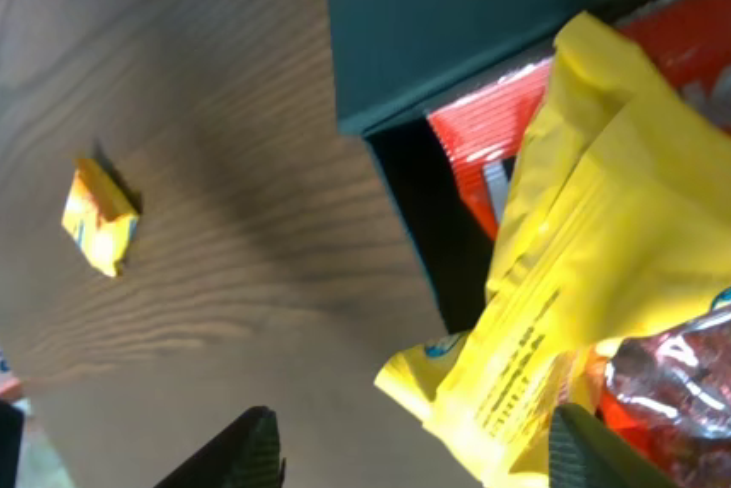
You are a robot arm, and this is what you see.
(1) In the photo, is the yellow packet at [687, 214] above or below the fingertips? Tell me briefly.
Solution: In the photo, the yellow packet at [687, 214] is above the fingertips.
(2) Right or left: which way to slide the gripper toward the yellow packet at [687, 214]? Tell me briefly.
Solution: The lateral correction needed for the yellow packet at [687, 214] is to the right.
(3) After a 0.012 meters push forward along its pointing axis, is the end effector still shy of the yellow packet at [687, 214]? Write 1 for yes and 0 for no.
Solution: 1
